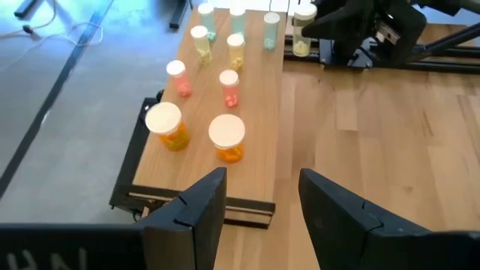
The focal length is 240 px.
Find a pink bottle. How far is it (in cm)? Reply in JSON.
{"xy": [175, 67], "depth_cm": 37.2}
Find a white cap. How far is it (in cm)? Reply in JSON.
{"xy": [227, 126], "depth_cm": 31.5}
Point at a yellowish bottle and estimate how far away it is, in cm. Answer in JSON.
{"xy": [199, 32], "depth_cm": 39.7}
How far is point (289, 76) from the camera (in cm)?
62.2
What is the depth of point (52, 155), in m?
1.408
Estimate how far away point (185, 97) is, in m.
0.416
